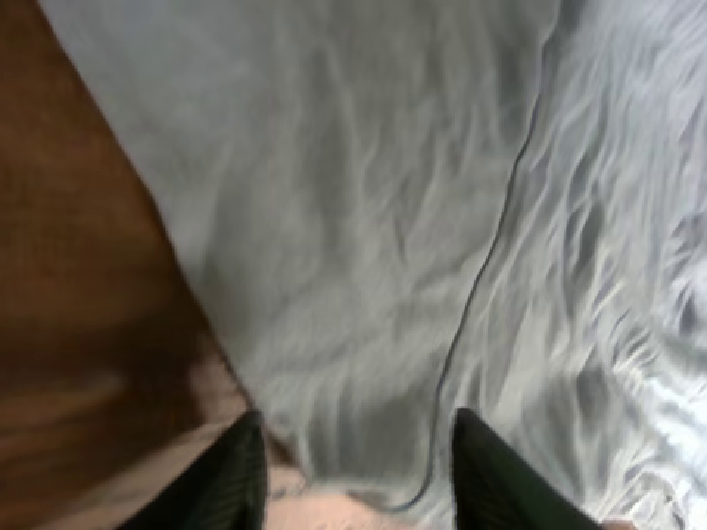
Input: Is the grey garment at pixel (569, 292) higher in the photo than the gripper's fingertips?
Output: Yep
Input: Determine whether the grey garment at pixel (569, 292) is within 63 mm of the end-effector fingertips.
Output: Nope
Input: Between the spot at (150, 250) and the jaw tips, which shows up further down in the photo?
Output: The jaw tips
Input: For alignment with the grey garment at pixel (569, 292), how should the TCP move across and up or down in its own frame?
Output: Right by 89 mm, then down by 27 mm
